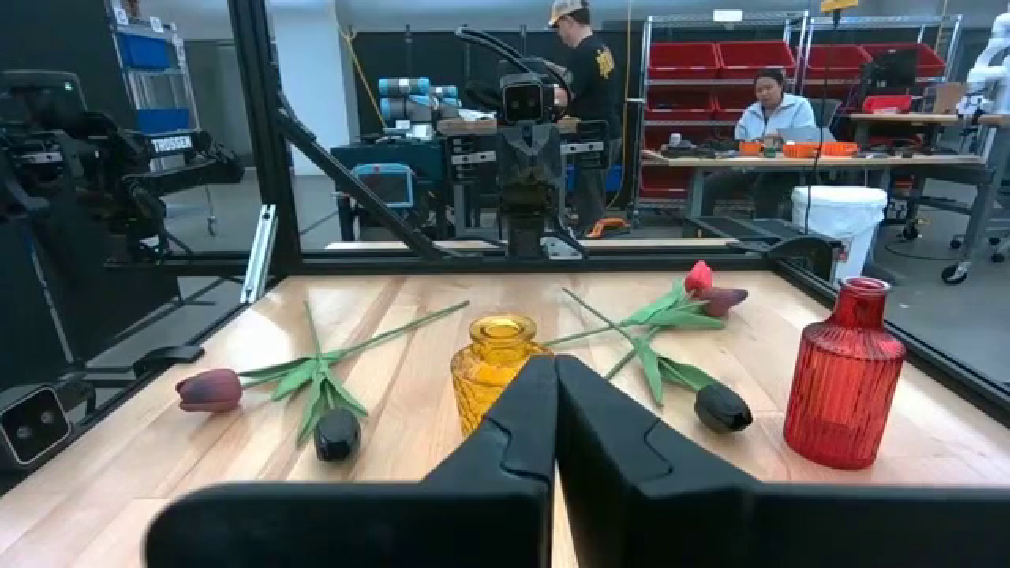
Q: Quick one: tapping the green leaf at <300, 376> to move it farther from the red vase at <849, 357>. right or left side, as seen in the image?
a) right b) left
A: a
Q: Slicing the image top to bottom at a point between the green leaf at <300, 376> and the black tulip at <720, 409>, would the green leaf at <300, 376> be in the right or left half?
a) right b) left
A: b
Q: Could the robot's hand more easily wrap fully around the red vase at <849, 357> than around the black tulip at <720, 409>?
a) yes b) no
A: b
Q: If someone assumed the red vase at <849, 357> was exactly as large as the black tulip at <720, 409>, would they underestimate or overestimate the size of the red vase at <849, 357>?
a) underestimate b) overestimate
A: a
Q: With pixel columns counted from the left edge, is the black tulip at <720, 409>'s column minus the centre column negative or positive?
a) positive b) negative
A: a
